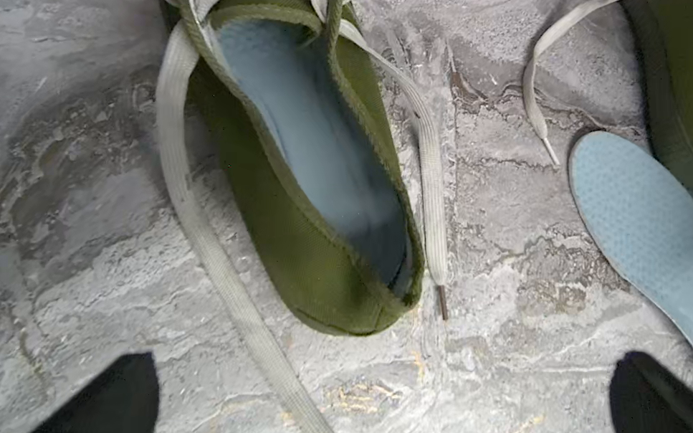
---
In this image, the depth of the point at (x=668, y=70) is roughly 29.9 cm.
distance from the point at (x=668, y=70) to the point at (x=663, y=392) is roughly 29.6 cm
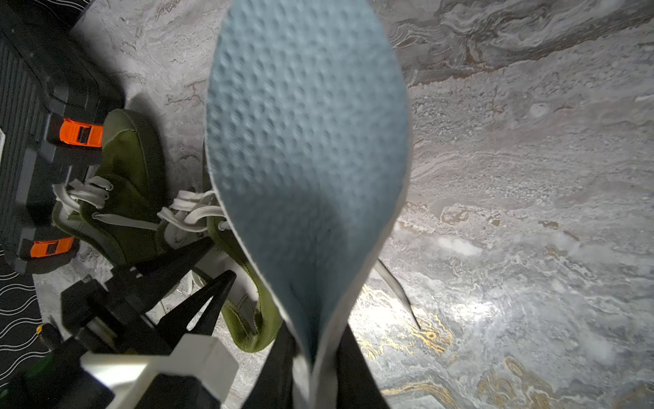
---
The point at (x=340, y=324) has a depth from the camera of 7.7 cm.
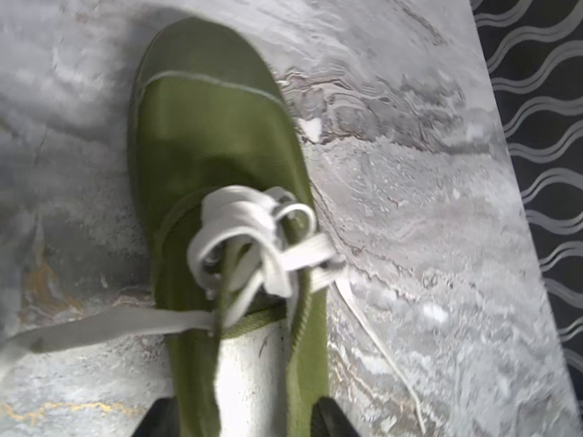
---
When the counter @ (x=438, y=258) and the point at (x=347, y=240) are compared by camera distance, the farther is the counter @ (x=438, y=258).
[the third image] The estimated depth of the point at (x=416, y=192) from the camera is 32.5 cm.
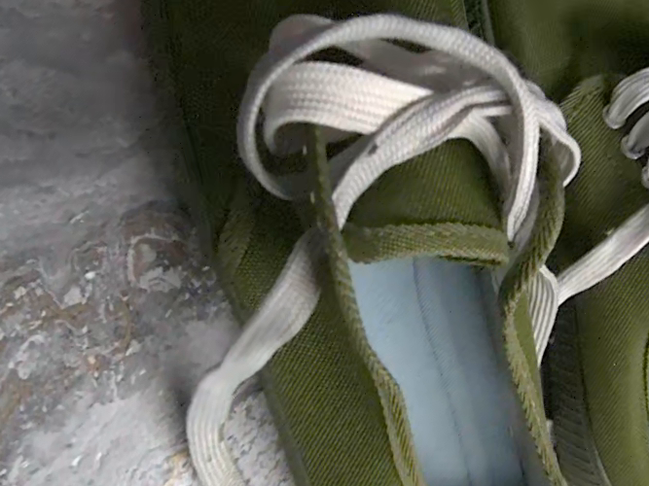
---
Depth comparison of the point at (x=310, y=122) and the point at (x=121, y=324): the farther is the point at (x=121, y=324).
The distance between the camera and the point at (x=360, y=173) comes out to 13.8 cm.
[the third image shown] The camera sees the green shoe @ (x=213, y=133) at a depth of 17.2 cm.
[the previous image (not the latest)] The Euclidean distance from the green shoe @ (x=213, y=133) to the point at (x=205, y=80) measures 2.6 cm.
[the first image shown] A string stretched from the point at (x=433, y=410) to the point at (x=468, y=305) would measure 5.4 cm.
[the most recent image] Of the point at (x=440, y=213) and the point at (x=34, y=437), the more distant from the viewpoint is the point at (x=34, y=437).
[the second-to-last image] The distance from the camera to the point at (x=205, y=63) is 17.8 cm.
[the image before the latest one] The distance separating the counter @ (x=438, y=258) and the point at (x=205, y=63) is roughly 24.8 cm.
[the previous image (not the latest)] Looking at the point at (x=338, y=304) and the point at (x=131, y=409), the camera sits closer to the point at (x=131, y=409).
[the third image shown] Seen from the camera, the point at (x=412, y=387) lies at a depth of 28.4 cm.
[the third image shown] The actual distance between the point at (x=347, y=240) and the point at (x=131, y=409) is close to 16.9 cm.
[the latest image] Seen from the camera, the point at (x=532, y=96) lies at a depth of 15.4 cm.
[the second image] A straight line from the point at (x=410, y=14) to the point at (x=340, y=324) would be 24.2 cm long.
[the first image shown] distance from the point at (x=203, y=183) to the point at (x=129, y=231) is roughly 3.9 cm
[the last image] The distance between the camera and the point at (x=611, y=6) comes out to 23.0 cm.
